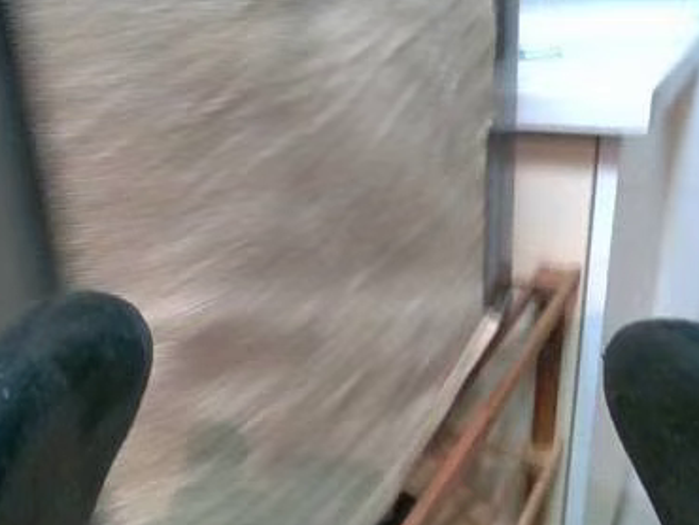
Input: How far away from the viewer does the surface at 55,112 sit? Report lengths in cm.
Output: about 20.8 centimeters
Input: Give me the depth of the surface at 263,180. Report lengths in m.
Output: about 0.279 meters
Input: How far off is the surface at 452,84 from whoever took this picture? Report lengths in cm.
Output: about 44.0 centimeters
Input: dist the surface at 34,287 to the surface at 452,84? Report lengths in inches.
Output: about 11.3 inches
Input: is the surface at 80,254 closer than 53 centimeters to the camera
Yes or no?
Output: yes
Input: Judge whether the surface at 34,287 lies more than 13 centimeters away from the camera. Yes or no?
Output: yes
